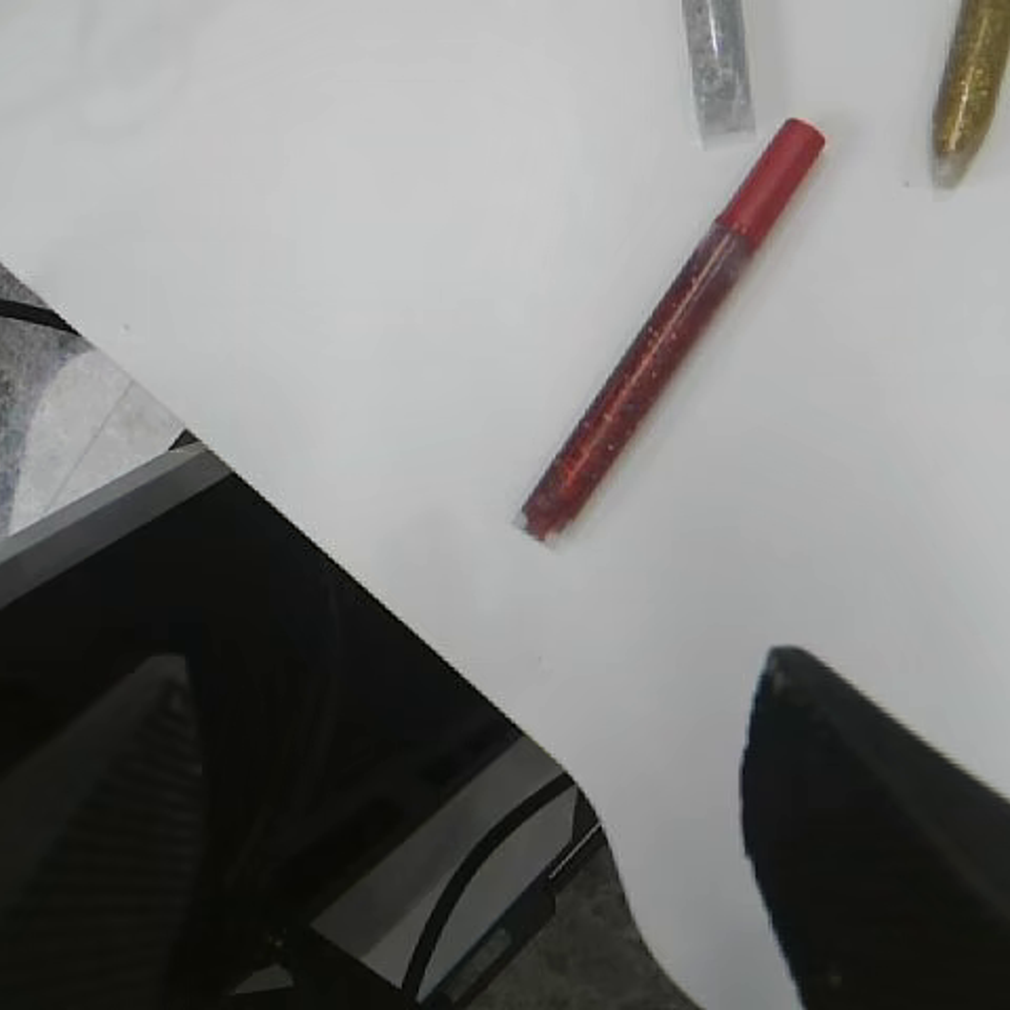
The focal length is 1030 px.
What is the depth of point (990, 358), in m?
0.269
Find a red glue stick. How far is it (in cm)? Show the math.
Location: (672, 329)
Edges: (533, 536), (811, 124)
Apparent span = √((811 − 533)² + (536 − 124)²) = 497 px
True span ≈ 13.1 cm
Depth = focal length × true span ÷ apparent span = 1030 × 13.1 ÷ 497 = 27.1 cm
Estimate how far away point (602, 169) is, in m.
0.295
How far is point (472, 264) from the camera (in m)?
0.305
